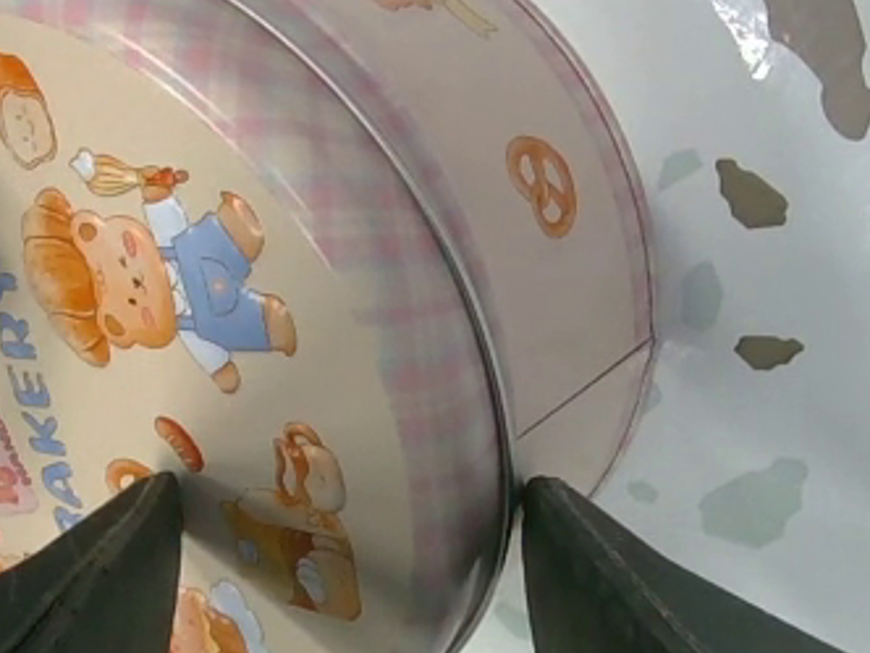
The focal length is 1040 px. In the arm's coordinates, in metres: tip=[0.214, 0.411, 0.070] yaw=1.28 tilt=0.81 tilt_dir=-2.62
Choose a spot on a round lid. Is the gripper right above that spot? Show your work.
Round lid: at (161, 258)
Going straight down, the gripper lands at: (349, 501)
Offset right in the image ≈ -0.014 m
Offset up in the image ≈ 0.039 m
Image right, in the arm's axes = (cos(yaw), sin(yaw)) = (cos(1.28), sin(1.28)) = (0.287, 0.958)
Image up, in the arm's axes = (-sin(yaw), cos(yaw)) = (-0.958, 0.287)
Move = offset right * image right + offset up * image up = -0.014 * (0.287, 0.958) + 0.039 * (-0.958, 0.287) = (-0.041, -0.002) m
Target = tip + move = (0.214, 0.411) + (-0.041, -0.002) = (0.173, 0.409) m
Distance to move = sqrt((-0.041)^2 + (-0.002)^2) = 0.041 m
Lined up (within 0.02 m)? 0.041 >= 0.02, so no
